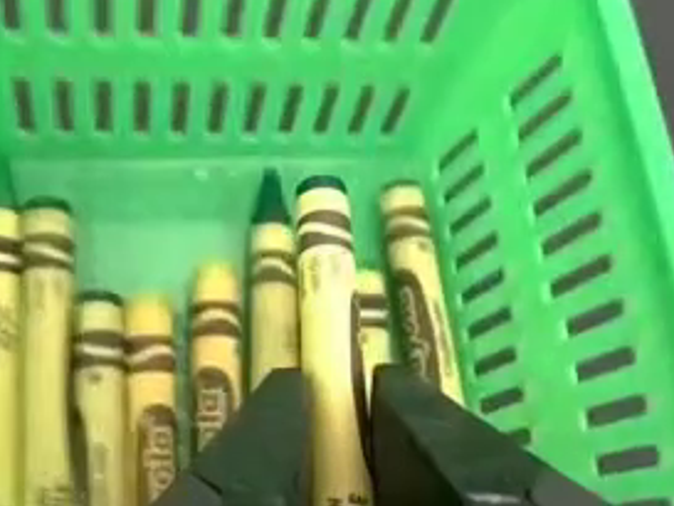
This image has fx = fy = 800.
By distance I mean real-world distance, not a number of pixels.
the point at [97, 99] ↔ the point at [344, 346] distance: 6.8 cm
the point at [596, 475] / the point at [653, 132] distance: 5.0 cm
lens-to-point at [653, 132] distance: 11.5 cm
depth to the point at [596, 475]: 12.1 cm
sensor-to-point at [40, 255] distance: 13.3 cm
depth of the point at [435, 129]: 15.9 cm
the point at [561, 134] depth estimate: 13.0 cm
